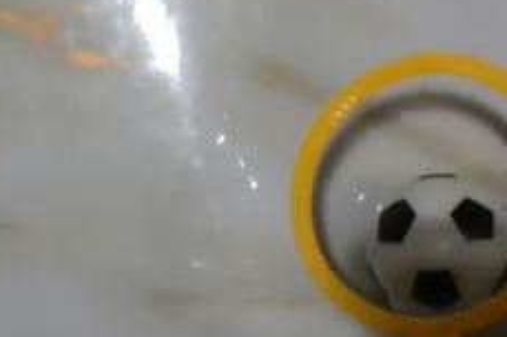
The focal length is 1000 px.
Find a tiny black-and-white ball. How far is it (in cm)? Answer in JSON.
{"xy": [443, 247], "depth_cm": 22.0}
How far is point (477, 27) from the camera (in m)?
0.252
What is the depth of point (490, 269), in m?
0.221
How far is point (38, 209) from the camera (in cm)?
25.2
